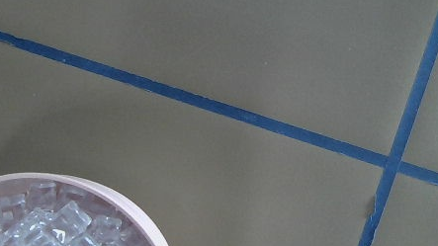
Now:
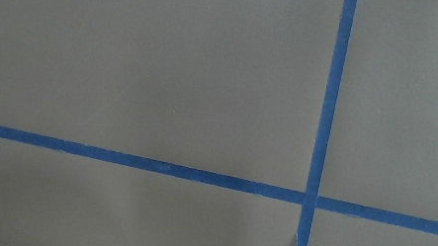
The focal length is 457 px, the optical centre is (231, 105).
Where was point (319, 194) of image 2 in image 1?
[403, 159]
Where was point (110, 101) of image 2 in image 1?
[201, 46]
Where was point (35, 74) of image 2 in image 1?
[126, 11]
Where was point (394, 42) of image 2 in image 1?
out of view
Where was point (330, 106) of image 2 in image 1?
[425, 73]
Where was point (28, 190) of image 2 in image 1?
[111, 125]
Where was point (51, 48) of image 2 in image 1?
out of view
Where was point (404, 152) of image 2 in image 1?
out of view
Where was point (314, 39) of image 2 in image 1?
[417, 3]
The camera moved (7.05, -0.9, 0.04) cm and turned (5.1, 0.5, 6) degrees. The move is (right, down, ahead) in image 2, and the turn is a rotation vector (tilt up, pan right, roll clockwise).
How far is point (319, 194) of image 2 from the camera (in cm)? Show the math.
Match in image 1: (403, 159)
Lens distortion: small
Without the rotation = (403, 159) rotated by (-5.1, -0.5, -6) degrees = (408, 182)
Disparity in x = 408 - 319 = 89 px
Pixels from centre = 408 - 231 = 177 px
Depth = (focal length × move right - pixels from centre × move ahead) / disparity = (457 × 7.05 - 177 × 0.04) / 89 = (3221.85 - 7.08) / 89 = 3214.77 / 89 = 36.1 cm
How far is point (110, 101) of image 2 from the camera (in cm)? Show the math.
Match in image 1: (201, 46)
Lens distortion: small
Without the rotation = (201, 46) rotated by (-5.1, -0.5, -6) degrees = (193, 91)
Disparity in x = 193 - 110 = 83 px
Pixels from centre = 193 - 231 = -38 px
Depth = (focal length × move right - pixels from centre × move ahead) / disparity = (457 × 7.05 - (-38) × 0.04) / 83 = (3221.85 - (-1.52)) / 83 = 3223.37 / 83 = 38.8 cm
